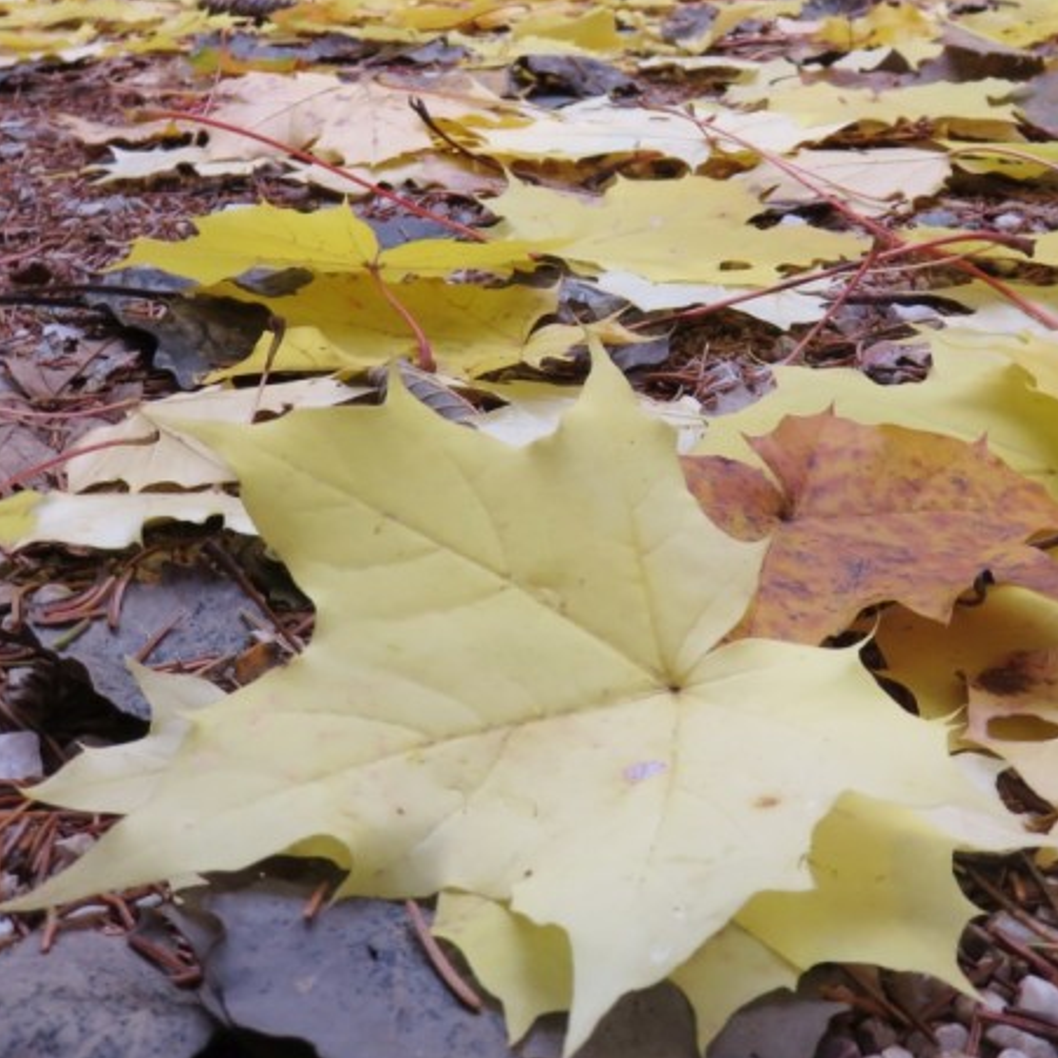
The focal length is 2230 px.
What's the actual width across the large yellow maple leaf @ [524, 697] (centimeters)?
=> 14.0
